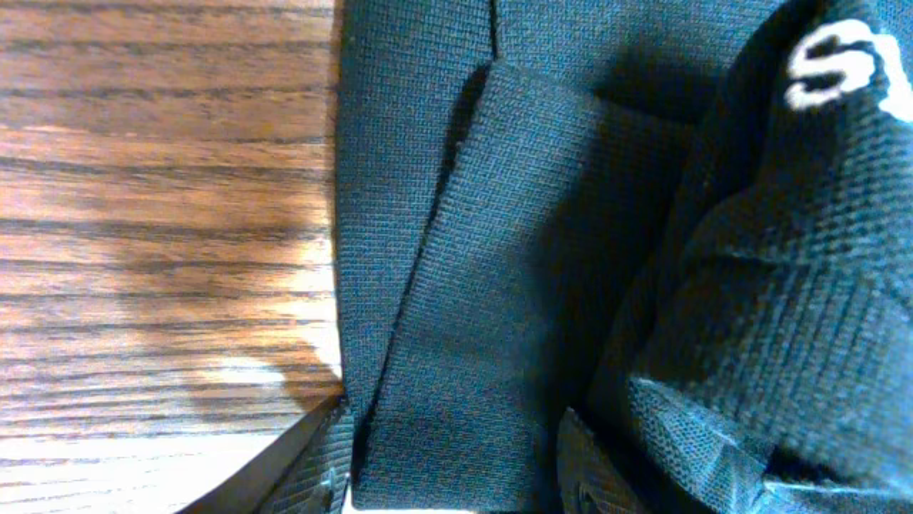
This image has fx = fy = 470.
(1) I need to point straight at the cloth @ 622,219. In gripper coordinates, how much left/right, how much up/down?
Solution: 3.1 cm right, then 4.2 cm up
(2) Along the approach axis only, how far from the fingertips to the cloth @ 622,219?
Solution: 0.8 cm
